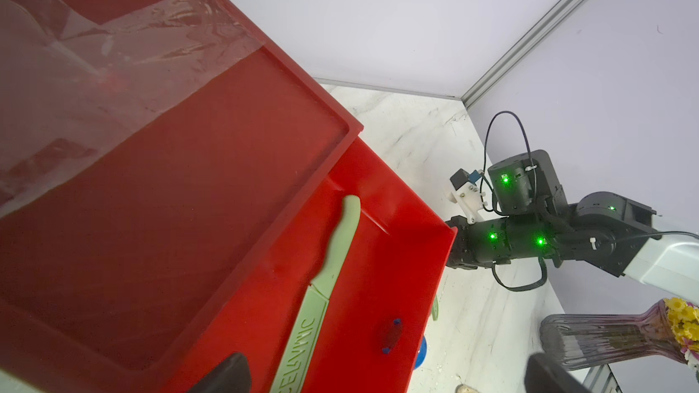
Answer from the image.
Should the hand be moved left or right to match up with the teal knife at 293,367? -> left
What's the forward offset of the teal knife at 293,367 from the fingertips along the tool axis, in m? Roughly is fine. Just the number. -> 0.06
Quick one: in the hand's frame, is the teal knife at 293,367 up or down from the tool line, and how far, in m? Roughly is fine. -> 0.08 down
